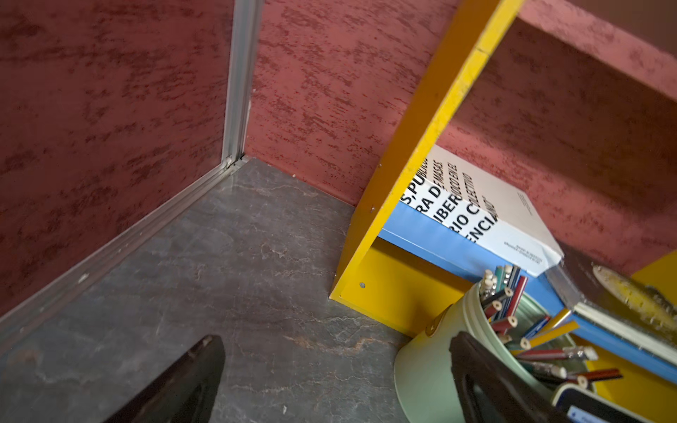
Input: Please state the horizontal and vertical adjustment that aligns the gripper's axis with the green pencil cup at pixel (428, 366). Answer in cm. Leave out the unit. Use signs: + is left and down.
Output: -9.9, 16.6
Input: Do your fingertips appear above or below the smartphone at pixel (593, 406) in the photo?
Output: above
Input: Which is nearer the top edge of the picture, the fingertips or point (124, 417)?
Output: the fingertips
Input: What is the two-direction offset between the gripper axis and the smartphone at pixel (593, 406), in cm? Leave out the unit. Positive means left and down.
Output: -17.5, 9.6
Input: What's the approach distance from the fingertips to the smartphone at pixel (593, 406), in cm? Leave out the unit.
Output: 2.5
